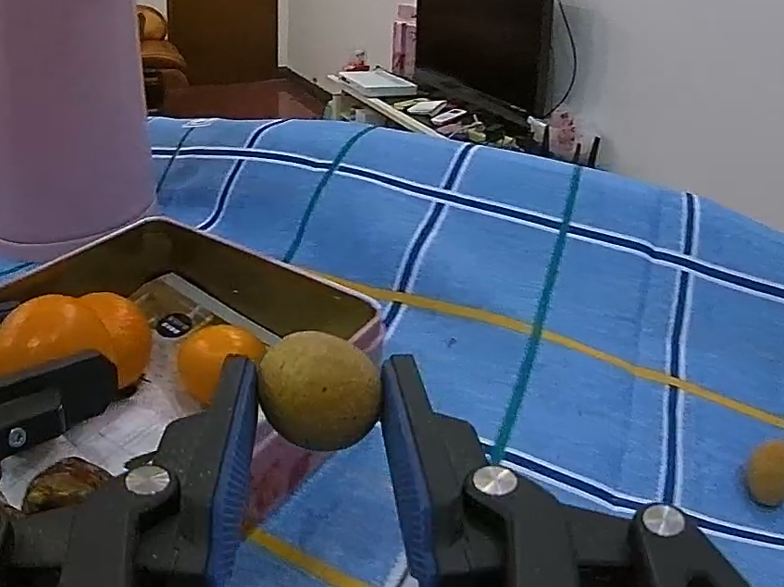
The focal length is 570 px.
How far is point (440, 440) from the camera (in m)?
0.09
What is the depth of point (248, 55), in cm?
434.1
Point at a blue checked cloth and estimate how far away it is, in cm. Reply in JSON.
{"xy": [623, 333], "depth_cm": 25.8}
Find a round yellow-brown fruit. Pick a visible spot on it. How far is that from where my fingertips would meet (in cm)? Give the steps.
Where the fingertips would meet: at (319, 382), depth ≈ 12.9 cm
Round yellow-brown fruit: at (319, 387), depth ≈ 10.8 cm
Forward = object depth - fingertip depth = 10.8 - 12.9 = -2.1 cm
Right of the fingertips ≈ 0.0 cm
Down from the fingertips ≈ -0.5 cm
Straight-line distance = sqrt(forward^2 + right^2 + down^2) = sqrt((-2.1)^2 + 0.0^2 + (-0.5)^2) = 2.2 cm
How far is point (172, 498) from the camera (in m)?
0.07
